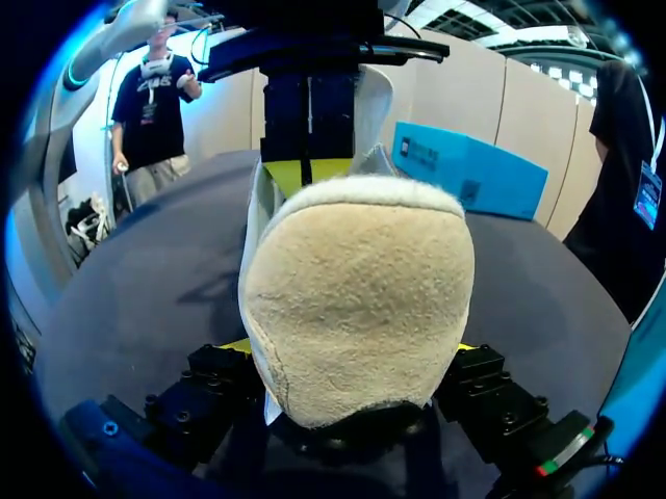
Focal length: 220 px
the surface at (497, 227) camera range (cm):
33.8
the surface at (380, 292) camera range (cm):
5.2
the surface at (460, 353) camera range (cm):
7.3
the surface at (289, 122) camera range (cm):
8.6
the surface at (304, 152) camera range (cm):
9.4
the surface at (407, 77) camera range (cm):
126.4
